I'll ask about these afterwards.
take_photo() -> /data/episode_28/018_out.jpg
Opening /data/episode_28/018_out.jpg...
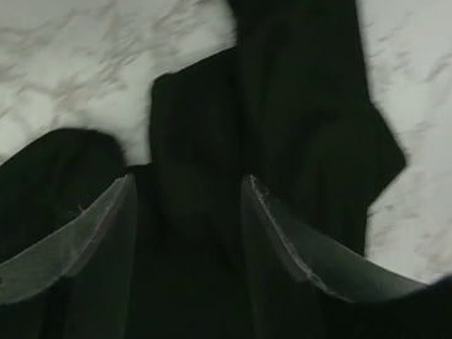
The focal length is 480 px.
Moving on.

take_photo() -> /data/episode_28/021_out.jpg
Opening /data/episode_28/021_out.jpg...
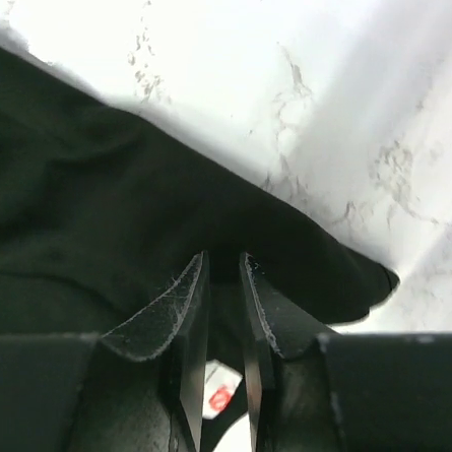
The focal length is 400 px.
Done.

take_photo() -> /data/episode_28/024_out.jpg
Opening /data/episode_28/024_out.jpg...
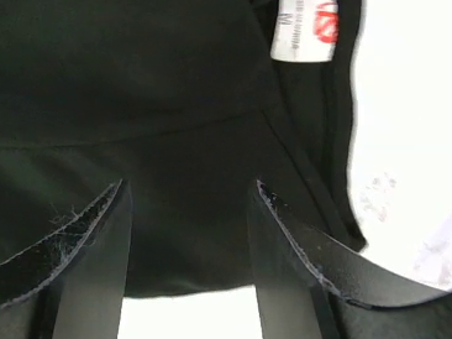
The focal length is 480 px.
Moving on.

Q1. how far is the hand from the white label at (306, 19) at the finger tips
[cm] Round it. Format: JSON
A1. {"result_cm": 9}

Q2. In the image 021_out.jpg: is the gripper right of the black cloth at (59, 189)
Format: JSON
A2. {"result": true}

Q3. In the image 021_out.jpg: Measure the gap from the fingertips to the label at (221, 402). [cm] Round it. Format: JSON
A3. {"result_cm": 9}

